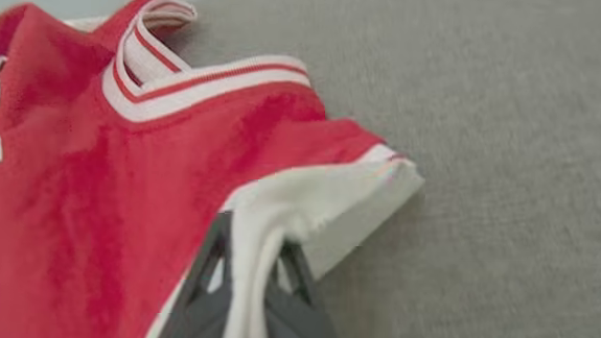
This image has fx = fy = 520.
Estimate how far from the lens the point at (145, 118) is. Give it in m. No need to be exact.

0.21 m

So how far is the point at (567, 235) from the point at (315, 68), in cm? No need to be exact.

12 cm

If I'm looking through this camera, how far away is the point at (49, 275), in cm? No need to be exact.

16 cm

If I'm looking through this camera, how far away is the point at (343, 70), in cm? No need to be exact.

22 cm

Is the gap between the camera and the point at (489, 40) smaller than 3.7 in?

no

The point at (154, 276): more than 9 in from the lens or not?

no

